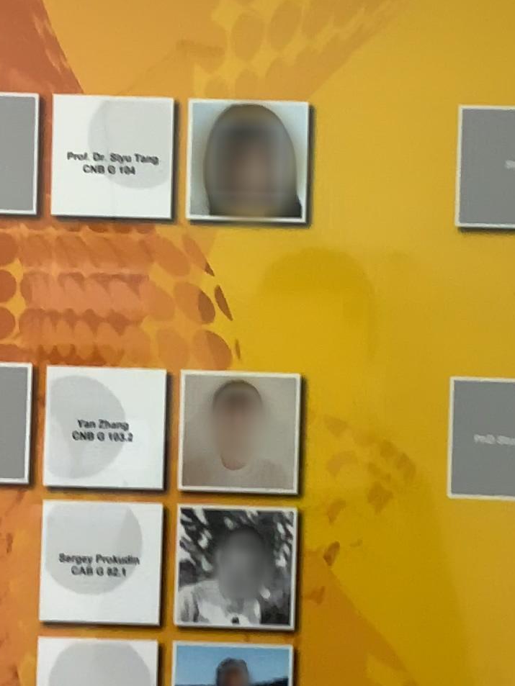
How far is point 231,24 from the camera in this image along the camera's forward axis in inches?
28.2

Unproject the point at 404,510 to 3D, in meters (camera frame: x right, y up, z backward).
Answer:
(0.09, -0.10, -0.72)

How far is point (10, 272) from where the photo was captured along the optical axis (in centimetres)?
73

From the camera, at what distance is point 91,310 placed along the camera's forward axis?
28.7 inches

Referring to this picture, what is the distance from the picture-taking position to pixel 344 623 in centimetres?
72

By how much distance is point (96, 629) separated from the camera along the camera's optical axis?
2.42ft

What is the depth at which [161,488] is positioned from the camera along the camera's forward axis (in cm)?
73

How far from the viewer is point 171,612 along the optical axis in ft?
2.40

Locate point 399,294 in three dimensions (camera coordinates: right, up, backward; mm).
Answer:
(88, 30, -711)

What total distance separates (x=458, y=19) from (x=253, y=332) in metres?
0.23

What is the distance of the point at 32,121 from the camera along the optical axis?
0.73 m

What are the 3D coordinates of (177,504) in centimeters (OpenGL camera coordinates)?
(-5, -10, -73)

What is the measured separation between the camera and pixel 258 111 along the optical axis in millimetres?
714
